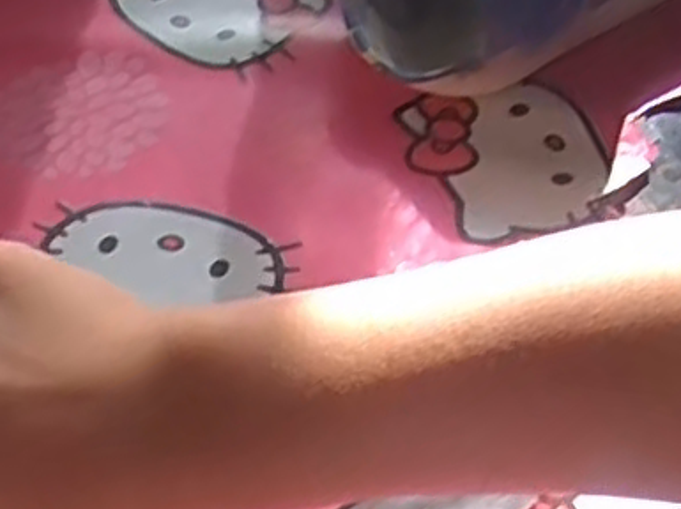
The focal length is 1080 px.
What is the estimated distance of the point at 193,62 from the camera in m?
0.441

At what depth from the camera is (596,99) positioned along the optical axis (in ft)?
1.429

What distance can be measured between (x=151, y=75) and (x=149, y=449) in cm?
22.4

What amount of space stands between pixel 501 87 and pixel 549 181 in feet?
0.139

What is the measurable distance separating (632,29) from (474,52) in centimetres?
7.8

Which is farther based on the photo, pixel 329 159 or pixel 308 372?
pixel 329 159

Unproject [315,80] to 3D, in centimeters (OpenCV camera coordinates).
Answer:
(-1.0, -7.0, 43.5)

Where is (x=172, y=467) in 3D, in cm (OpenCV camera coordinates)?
(-3.8, 4.8, 24.5)

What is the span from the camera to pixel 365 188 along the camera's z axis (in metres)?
0.406

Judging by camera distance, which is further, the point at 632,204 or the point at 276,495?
the point at 632,204

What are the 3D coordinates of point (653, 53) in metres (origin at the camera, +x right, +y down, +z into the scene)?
(0.130, -0.083, 0.450)

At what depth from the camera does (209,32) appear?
44.9 cm

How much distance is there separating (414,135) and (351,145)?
0.026m

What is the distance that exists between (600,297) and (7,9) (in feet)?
1.017

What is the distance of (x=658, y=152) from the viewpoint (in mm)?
423

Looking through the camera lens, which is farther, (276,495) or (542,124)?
(542,124)

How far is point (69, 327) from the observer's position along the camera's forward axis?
25.7 cm

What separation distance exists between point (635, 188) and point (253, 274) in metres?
0.150

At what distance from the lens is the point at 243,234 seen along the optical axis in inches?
15.31

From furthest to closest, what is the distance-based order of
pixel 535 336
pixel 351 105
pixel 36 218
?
pixel 351 105
pixel 36 218
pixel 535 336

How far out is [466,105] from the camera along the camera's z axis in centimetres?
43.2

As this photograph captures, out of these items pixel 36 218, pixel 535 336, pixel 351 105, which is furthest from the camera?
pixel 351 105

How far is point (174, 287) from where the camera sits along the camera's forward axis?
14.74 inches
